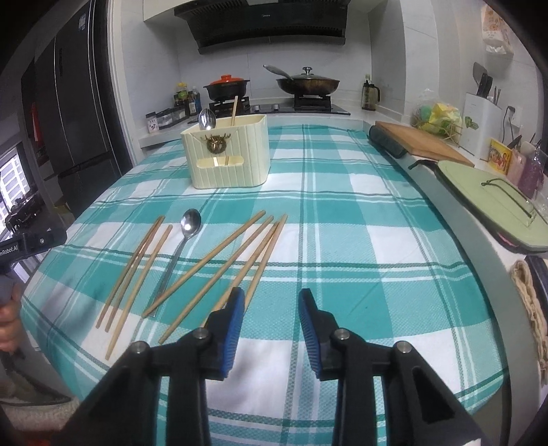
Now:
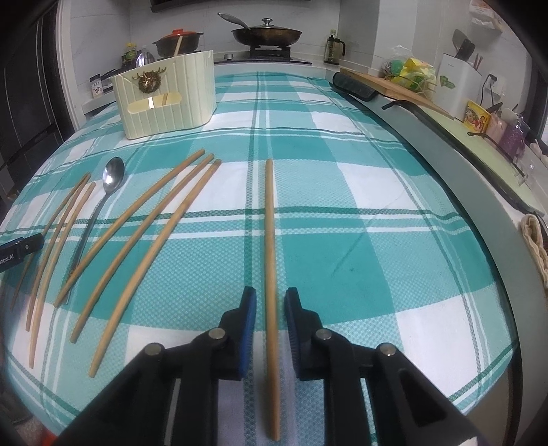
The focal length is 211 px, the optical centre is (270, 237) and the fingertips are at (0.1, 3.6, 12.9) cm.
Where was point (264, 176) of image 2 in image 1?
[311, 237]
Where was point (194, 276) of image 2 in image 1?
[262, 306]
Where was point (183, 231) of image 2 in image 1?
[254, 275]
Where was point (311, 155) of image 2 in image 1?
[347, 219]
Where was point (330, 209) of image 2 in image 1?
[356, 265]
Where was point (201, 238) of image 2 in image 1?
[267, 281]
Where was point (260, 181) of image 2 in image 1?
[308, 241]
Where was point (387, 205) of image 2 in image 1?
[401, 260]
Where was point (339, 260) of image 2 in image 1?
[358, 301]
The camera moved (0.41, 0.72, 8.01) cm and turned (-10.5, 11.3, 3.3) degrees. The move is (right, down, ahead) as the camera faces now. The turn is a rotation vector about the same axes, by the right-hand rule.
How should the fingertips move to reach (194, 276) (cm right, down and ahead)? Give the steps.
Match in image 1: (262, 306)
Lens distortion: too large to triangulate
Estimated depth ≈ 13.4 cm
Right of the camera ≈ -5.1 cm
Down from the camera ≈ 2.6 cm
From the fingertips = (right, down, depth) - fingertips = (-5.1, 2.6, 13.4) - (0.1, 3.6, 12.9) = (-5.2, -1.0, 0.5) cm
Would the fingertips close on that exact spot? no
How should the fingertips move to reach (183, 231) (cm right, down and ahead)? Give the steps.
Match in image 1: (254, 275)
Lens distortion: too large to triangulate
Estimated depth ≈ 15.8 cm
Right of the camera ≈ -6.9 cm
Down from the camera ≈ -0.5 cm
From the fingertips = (right, down, depth) - fingertips = (-6.9, -0.5, 15.8) - (0.1, 3.6, 12.9) = (-7.0, -4.1, 2.9) cm
Would the fingertips close on that exact spot? no
